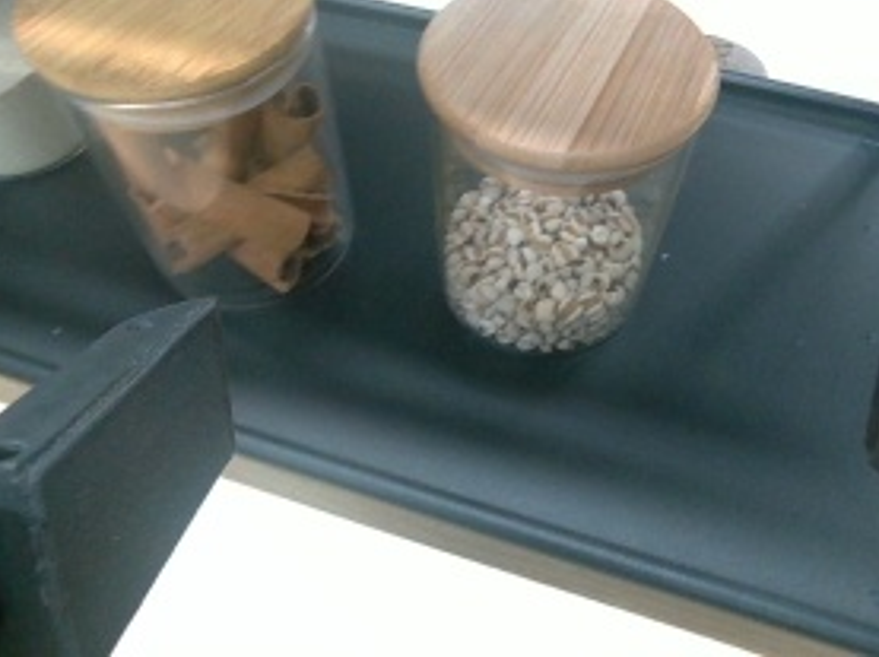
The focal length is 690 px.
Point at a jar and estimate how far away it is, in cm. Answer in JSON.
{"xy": [566, 61], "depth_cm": 15.5}
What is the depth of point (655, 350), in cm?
21.1
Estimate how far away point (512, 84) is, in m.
0.150
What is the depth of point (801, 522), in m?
0.182
